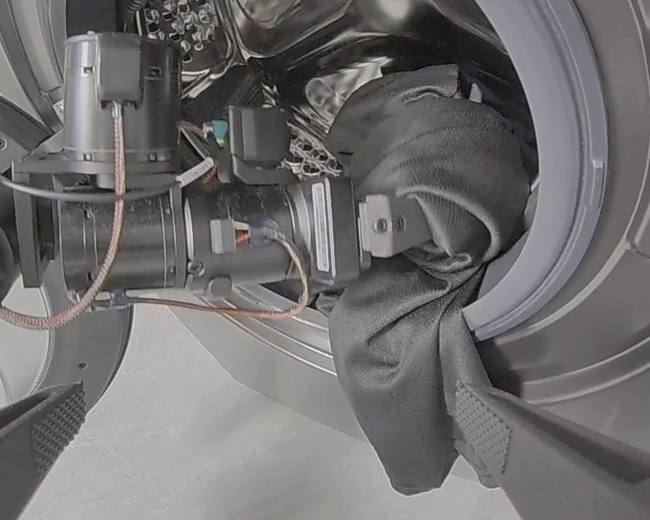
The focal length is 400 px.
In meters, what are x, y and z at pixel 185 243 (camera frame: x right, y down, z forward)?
(-0.061, -0.006, 0.167)

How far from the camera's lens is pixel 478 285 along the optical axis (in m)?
0.227

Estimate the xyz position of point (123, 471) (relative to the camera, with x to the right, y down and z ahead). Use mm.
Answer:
(-333, 382, 611)

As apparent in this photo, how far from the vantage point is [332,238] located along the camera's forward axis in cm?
19.5

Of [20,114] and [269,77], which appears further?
[269,77]

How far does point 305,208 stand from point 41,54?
0.232 meters

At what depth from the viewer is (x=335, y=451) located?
1.808 ft

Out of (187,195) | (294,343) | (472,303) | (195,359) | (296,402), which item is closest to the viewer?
(187,195)

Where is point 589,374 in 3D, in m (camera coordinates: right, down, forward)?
(0.146, 0.067, 0.203)

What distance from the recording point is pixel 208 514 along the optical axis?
1.731 ft

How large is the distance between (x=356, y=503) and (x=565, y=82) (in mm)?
535

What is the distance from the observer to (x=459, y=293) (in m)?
0.229

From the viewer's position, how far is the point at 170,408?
68.6cm

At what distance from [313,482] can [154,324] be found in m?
0.524

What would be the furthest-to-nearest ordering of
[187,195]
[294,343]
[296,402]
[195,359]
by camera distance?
1. [195,359]
2. [296,402]
3. [294,343]
4. [187,195]

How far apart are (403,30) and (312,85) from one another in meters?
0.171

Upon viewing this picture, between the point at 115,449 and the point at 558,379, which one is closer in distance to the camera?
the point at 558,379

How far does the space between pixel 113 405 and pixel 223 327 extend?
46.0 centimetres

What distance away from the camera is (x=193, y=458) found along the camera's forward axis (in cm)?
60.1

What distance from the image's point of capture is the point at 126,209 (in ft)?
0.502

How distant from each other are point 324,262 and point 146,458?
62.1 cm

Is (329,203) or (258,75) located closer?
(329,203)

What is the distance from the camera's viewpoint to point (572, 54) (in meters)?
0.095
